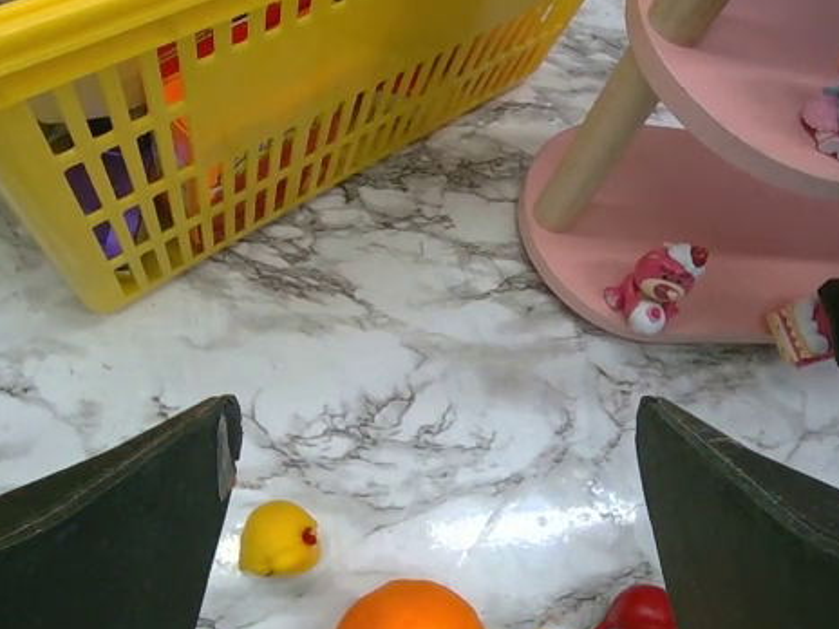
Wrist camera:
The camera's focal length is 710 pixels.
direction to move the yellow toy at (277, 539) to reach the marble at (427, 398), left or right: right
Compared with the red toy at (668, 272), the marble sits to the left in the photo.
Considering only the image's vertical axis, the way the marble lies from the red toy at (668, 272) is down.
